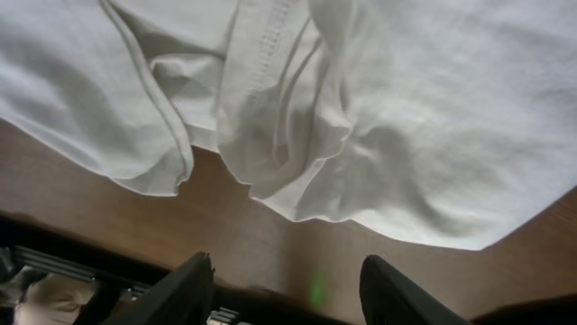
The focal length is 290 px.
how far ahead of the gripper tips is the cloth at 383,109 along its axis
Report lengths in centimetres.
7.0 cm.
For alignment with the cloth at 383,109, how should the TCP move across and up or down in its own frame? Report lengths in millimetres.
48 mm right, 35 mm up.
